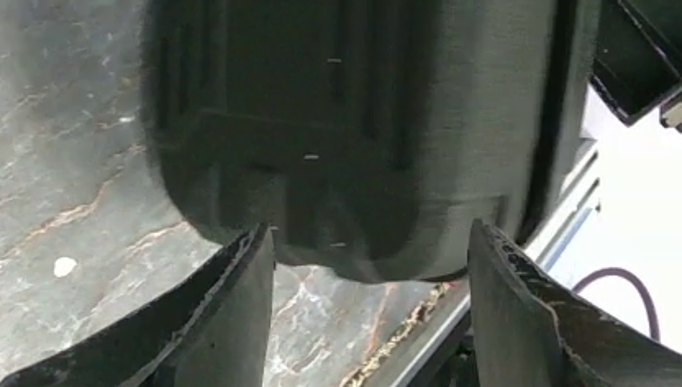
> The spot at [525, 45] or the spot at [84, 361]: which one is farther away from the camera?
The spot at [525, 45]
> Which has the lower depth value, the spot at [491, 345] or the spot at [548, 325]?
The spot at [548, 325]
> distance camera the spot at [392, 318]
42.2 centimetres
> Is the camera more than 50 centimetres away from the spot at [89, 105]? (Y/N)
N
> Give me the direct distance from the spot at [491, 345] to the spot at [525, 45].
8.4 centimetres
> Report the point-to-point distance between the spot at [548, 325] and the spot at [392, 318].
33.7 centimetres
> How far is the spot at [517, 266] away from the spot at [84, 361]?
6.6 centimetres
